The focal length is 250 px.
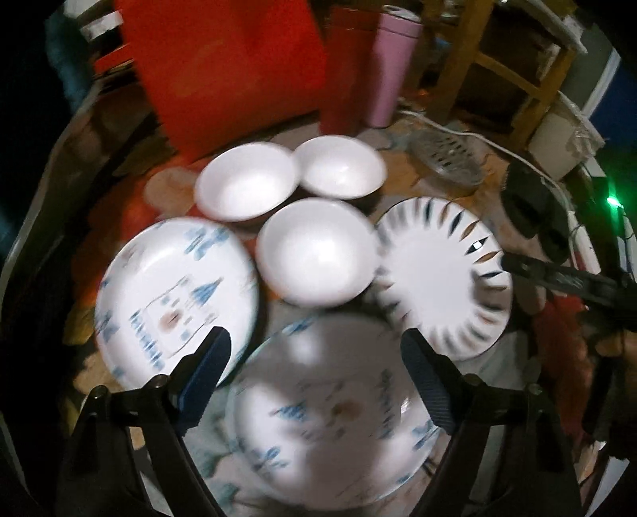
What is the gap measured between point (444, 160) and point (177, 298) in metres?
0.400

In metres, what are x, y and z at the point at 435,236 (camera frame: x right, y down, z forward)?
(0.151, -0.037, 0.288)

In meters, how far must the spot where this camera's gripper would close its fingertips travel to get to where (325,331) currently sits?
0.082

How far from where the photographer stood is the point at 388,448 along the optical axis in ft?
0.582

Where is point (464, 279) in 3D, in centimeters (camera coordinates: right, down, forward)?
(18.3, 1.8, 26.8)

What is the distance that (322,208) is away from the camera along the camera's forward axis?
24.0 cm

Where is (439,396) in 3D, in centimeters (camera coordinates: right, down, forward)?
(4.2, 4.5, 6.8)

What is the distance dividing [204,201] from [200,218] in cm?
5.1

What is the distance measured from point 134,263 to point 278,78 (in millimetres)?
289

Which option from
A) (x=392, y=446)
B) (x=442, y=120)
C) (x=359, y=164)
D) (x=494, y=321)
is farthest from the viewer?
(x=442, y=120)

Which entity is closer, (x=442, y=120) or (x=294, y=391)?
(x=294, y=391)

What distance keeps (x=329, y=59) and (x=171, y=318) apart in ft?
1.195

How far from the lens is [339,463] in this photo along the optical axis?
0.560ft

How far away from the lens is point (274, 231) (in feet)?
0.740

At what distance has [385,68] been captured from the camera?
27.5cm

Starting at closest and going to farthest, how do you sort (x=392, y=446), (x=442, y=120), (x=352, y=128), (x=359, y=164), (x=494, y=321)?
(x=392, y=446)
(x=494, y=321)
(x=359, y=164)
(x=352, y=128)
(x=442, y=120)

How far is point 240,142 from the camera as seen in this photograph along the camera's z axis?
0.336 meters

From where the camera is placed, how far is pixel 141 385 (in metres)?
0.167

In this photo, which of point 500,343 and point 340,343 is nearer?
point 340,343

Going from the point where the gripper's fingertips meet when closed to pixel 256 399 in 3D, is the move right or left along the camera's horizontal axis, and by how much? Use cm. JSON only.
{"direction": "left", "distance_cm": 5.2}

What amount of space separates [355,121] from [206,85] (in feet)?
0.753

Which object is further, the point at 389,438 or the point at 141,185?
the point at 141,185

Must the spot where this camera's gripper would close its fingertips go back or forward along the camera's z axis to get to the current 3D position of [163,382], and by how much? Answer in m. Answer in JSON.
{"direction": "back", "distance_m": 0.065}

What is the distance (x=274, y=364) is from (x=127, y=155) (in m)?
0.443

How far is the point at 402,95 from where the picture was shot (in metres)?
0.467

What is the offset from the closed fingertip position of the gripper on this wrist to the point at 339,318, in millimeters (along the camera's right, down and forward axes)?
(19, 11, 76)

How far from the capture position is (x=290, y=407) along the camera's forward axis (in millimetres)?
191
